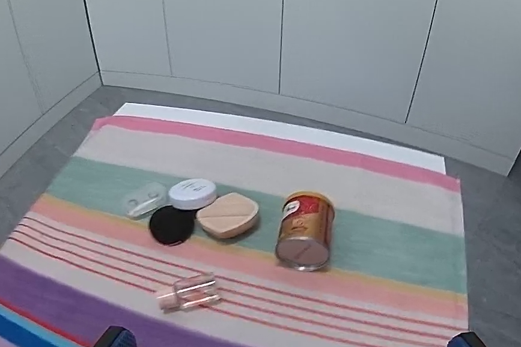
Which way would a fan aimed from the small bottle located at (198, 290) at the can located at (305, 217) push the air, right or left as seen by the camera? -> Right.
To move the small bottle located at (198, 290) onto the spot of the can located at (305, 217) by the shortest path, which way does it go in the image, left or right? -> Right.
